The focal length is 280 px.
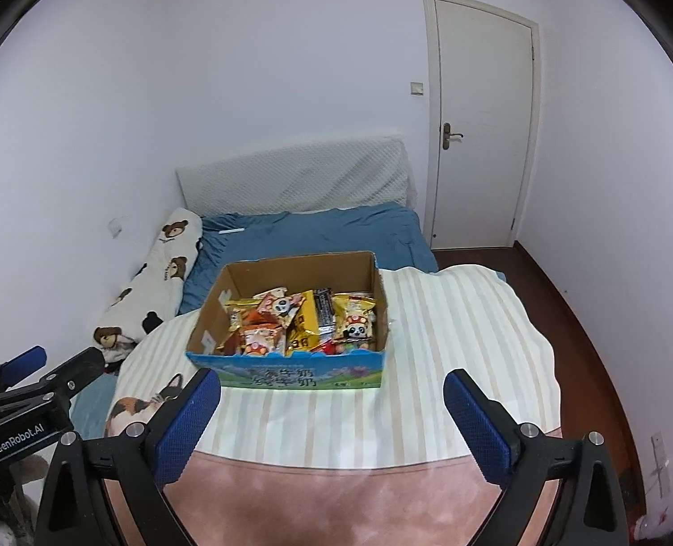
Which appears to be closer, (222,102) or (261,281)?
(261,281)

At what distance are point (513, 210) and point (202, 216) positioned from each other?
258.5 centimetres

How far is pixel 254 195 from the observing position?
1.817m

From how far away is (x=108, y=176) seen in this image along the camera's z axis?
44.63 inches

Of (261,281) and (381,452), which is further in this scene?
(261,281)

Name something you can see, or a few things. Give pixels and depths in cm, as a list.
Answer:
- white door (480,123): 160.0 cm
- box (295,319): 59.3 cm

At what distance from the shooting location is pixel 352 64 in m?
1.360

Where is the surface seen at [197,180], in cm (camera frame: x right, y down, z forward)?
(-97.6, -66.9, 170.4)

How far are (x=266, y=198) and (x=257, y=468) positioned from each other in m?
1.721

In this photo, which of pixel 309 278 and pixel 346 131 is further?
pixel 346 131

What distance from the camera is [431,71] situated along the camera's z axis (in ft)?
4.508

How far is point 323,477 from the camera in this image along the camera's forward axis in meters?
0.378

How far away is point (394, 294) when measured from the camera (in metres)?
0.671

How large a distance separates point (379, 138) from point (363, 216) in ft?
1.840

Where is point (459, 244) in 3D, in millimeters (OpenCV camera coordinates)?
(1106, -269, 2312)

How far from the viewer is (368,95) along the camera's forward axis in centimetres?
150.4

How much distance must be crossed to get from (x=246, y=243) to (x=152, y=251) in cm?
59.6

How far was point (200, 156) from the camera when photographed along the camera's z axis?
5.452 ft
